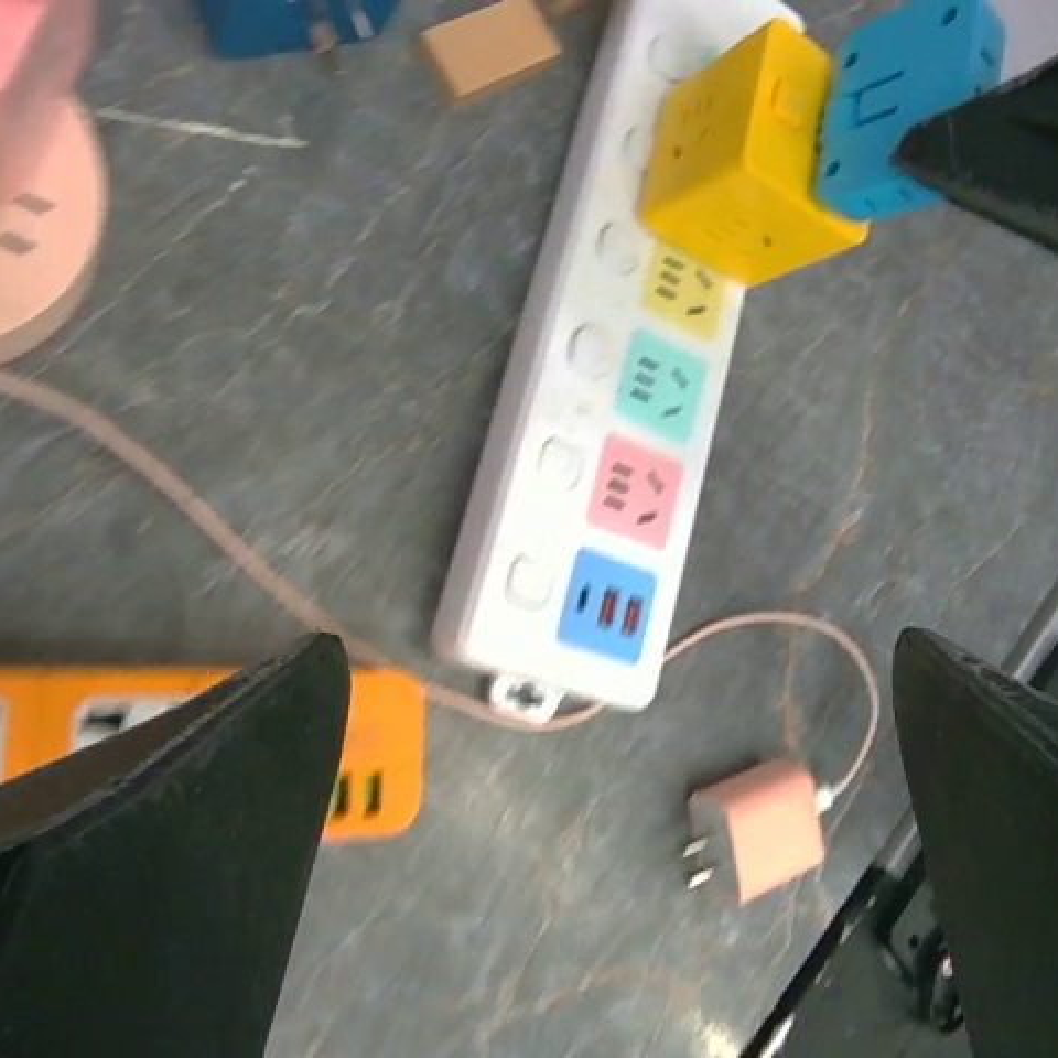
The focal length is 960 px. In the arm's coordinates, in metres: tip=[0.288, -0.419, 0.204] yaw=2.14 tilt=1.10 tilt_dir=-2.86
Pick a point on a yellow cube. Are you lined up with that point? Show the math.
Yellow cube: at (726, 203)
Spot straight below the gripper: (339, 662)
Error right in the picture ≈ 0.109 m
Error up in the picture ≈ 0.154 m
Picture right, in the arm's axes = (cos(yaw), sin(yaw)) = (cos(2.14), sin(2.14)) = (-0.539, 0.842)
Picture up, in the arm's axes = (-sin(yaw), cos(yaw)) = (-0.842, -0.539)
Move = error right * picture right + error up * picture up = 0.109 * (-0.539, 0.842) + 0.154 * (-0.842, -0.539) = (-0.188, 0.009) m
Target = tip + move = (0.288, -0.419) + (-0.188, 0.009) = (0.100, -0.410) m
Distance to move = sqrt((-0.188)^2 + 0.009^2) = 0.188 m
Lined up (within 0.02 m)? 0.188 >= 0.02, so no
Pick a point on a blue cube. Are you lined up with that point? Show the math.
Blue cube: at (920, 56)
Spot straight below the gripper: (339, 662)
Error right in the picture ≈ 0.138 m
Error up in the picture ≈ 0.181 m
Picture right, in the arm's axes = (cos(yaw), sin(yaw)) = (cos(2.14), sin(2.14)) = (-0.539, 0.842)
Picture up, in the arm's axes = (-sin(yaw), cos(yaw)) = (-0.842, -0.539)
Move = error right * picture right + error up * picture up = 0.138 * (-0.539, 0.842) + 0.181 * (-0.842, -0.539) = (-0.227, 0.019) m
Target = tip + move = (0.288, -0.419) + (-0.227, 0.019) = (0.061, -0.400) m
Distance to move = sqrt((-0.227)^2 + 0.019^2) = 0.228 m
Lined up (within 0.02 m)? 0.228 >= 0.02, so no
